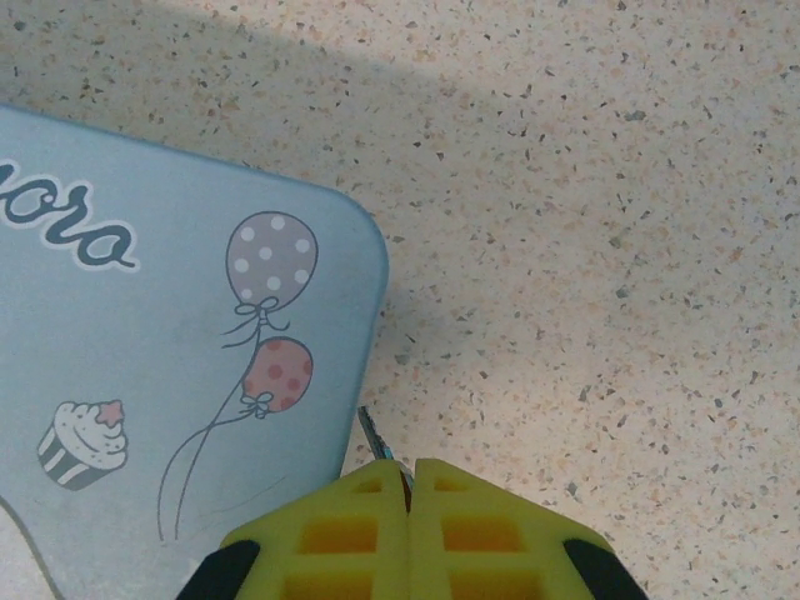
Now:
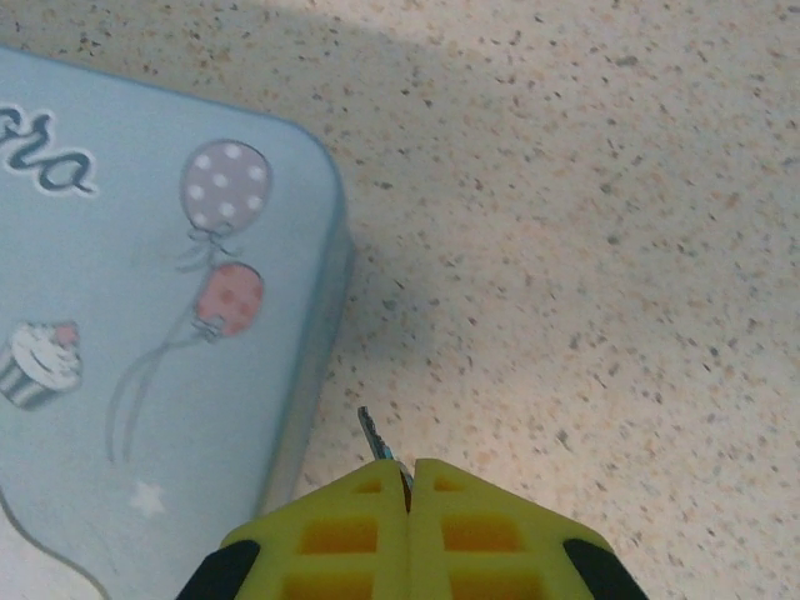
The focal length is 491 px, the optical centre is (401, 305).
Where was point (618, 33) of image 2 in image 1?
[626, 87]
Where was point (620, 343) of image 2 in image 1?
[628, 395]
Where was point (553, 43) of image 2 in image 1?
[563, 96]
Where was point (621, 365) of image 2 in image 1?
[629, 417]
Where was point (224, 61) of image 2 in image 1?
[232, 110]
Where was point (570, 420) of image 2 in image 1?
[579, 472]
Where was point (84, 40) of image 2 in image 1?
[86, 87]
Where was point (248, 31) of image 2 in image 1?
[257, 80]
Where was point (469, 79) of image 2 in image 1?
[481, 132]
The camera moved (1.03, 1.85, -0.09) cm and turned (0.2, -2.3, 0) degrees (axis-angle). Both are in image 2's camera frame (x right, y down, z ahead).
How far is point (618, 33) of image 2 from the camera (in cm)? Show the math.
Match in image 1: (626, 87)
Lens distortion: small
Corrected for the turn = (626, 87) rotated by (-0.2, 2.3, 0) degrees = (650, 85)
Disparity in y = 85 - 33 = 52 px
Pixels from centre = 85 - 305 = -220 px
Depth = (focal length * move down - pixels from centre * move ahead) / disparity = (491 * 1.85 - (-220) * (-0.09)) / 52 = (908.35 - 19.8) / 52 = 888.55 / 52 = 17.1 cm
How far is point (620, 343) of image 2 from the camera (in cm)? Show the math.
Match in image 1: (628, 395)
Lens distortion: small
Corrected for the turn = (628, 395) rotated by (-0.2, 2.3, 0) degrees = (653, 399)
Disparity in y = 399 - 343 = 56 px
Pixels from centre = 399 - 305 = 94 px
Depth = (focal length * move down - pixels from centre * move ahead) / disparity = (491 * 1.85 - 94 * (-0.09)) / 56 = (908.35 - (-8.46)) / 56 = 916.81 / 56 = 16.4 cm
